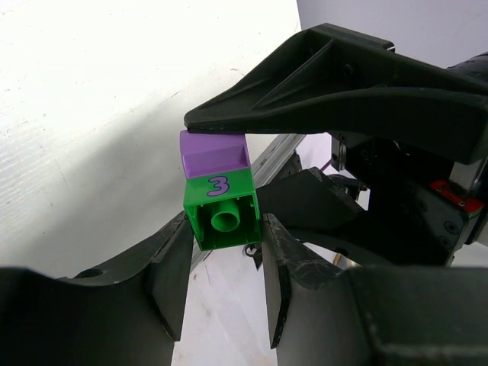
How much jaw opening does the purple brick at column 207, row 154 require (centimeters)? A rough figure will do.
2
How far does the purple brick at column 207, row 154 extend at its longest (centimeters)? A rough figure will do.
3
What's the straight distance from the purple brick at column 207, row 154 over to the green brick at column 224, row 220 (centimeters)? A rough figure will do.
3
